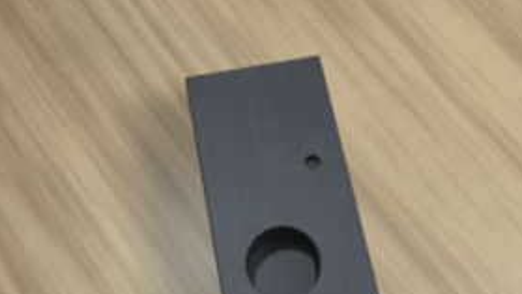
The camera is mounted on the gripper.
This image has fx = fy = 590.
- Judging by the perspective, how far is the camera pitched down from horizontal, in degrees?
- 69 degrees
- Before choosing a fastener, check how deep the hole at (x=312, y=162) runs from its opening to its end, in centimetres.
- 0.4cm
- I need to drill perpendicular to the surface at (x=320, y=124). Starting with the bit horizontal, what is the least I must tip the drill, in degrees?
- 90 degrees
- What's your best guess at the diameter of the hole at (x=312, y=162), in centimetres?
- 0.4cm
